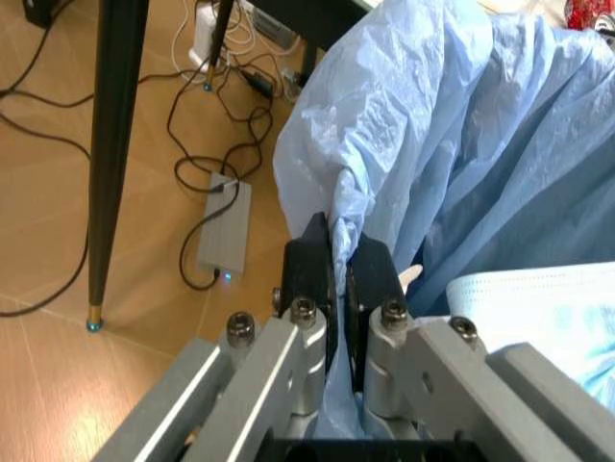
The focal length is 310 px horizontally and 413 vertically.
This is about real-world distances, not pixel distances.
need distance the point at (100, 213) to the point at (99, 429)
39.5 cm.

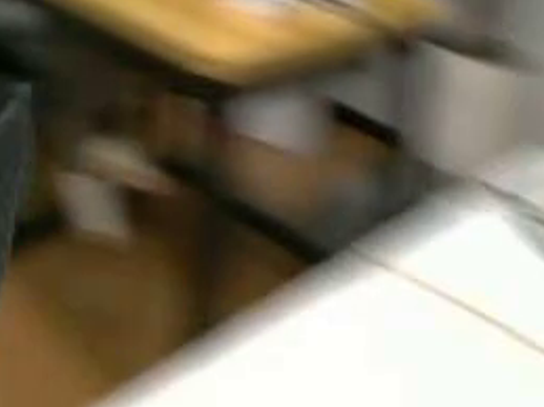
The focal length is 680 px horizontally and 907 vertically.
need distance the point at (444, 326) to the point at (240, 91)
65.1 cm.

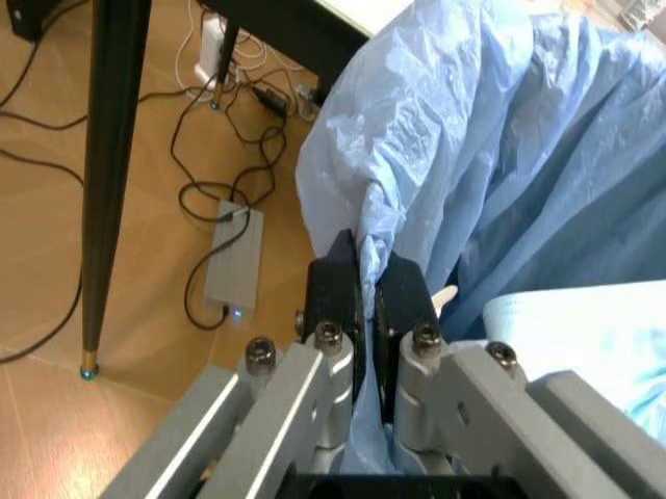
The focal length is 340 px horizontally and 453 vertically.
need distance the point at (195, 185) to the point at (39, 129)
40.5 cm.

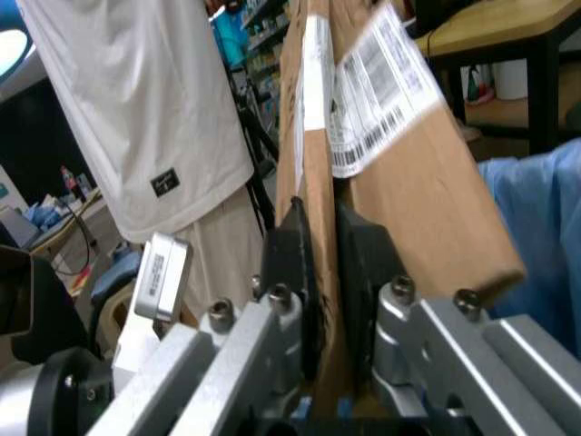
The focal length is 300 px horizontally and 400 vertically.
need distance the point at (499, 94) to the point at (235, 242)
242.6 cm.

